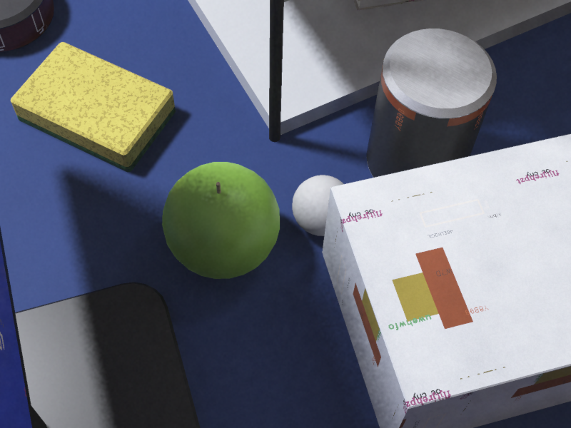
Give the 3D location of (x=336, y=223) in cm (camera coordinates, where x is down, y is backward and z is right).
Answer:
(0.6, -53.2, 3.2)

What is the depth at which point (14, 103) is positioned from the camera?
633 millimetres

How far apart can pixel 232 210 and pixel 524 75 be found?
294 millimetres

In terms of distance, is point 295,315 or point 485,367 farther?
point 295,315

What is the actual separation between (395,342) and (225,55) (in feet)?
1.018

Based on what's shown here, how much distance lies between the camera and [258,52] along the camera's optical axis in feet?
2.207

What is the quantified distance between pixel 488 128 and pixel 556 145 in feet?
0.392

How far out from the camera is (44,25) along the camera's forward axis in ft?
2.267

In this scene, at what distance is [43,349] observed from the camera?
21.75 inches

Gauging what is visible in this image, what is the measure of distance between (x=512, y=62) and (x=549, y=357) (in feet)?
0.996

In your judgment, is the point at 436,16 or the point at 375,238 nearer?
the point at 375,238

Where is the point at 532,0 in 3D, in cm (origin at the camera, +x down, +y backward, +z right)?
(-17.8, -70.7, 20.6)

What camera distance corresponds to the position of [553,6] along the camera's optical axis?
0.704 metres

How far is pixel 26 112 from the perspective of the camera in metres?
0.635

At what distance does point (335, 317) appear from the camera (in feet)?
1.899

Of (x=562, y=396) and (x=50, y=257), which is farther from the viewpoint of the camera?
(x=50, y=257)

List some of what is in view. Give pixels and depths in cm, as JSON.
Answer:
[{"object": "can", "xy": [429, 101], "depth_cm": 53.4}]

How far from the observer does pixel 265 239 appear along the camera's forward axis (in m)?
0.551
